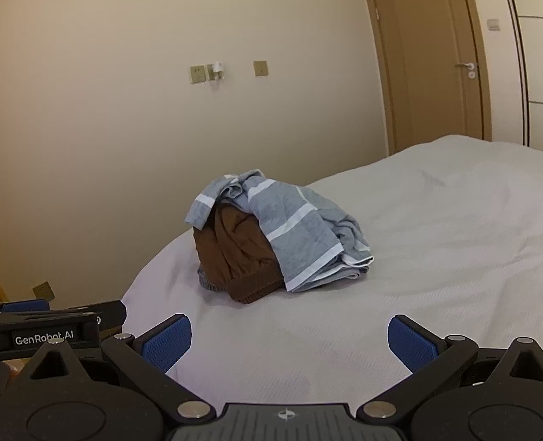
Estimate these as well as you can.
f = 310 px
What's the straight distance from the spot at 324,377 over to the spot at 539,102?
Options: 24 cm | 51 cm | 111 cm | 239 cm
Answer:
239 cm
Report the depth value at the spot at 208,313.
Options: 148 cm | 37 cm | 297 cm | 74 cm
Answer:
37 cm
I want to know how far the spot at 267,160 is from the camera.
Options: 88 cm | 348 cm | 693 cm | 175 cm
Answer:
175 cm
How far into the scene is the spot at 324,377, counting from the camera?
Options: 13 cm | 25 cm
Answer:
25 cm
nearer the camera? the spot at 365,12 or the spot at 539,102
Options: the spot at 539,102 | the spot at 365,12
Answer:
the spot at 539,102
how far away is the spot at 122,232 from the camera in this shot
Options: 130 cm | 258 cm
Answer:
130 cm
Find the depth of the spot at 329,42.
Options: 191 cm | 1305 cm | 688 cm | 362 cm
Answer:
191 cm
